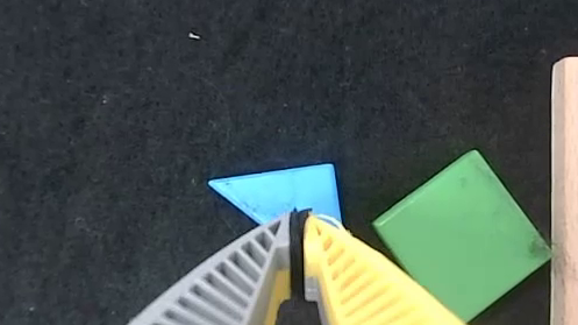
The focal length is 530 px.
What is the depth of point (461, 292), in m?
0.139
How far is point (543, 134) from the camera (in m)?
0.152
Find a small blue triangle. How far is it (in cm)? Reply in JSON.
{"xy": [284, 192], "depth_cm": 14.1}
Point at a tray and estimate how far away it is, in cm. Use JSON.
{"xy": [576, 225], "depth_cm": 14.5}
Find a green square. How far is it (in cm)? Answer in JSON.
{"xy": [461, 234], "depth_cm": 14.0}
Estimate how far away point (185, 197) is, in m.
0.147
